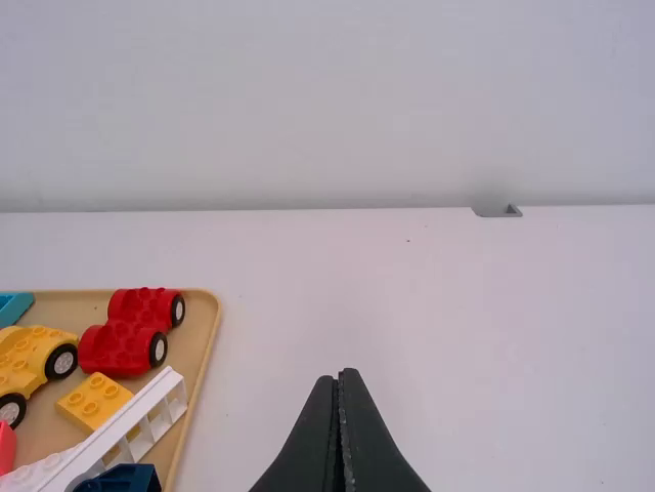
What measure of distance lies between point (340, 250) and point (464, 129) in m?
0.248

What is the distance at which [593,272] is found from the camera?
1.461 feet

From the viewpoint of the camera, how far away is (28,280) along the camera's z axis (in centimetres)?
42.7

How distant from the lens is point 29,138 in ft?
1.725

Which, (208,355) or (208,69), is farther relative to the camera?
(208,69)

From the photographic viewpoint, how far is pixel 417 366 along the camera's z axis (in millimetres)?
335

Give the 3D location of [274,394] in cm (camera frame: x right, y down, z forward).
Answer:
(-4.8, 11.2, 31.1)

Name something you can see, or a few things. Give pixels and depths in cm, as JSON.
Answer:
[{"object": "tan tray", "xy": [203, 320], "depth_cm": 36.9}]

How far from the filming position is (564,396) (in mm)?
311

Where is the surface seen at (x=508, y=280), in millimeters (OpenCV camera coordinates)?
(186, 33, 432)

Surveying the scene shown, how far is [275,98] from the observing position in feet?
1.692

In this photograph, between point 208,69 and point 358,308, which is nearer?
point 358,308

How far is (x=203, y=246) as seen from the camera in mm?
484

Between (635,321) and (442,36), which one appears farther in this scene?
(442,36)

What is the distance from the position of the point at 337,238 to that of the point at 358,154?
0.445ft

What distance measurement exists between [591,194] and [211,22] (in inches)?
23.01

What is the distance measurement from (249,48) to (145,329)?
1.156ft

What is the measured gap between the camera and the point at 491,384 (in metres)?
0.320
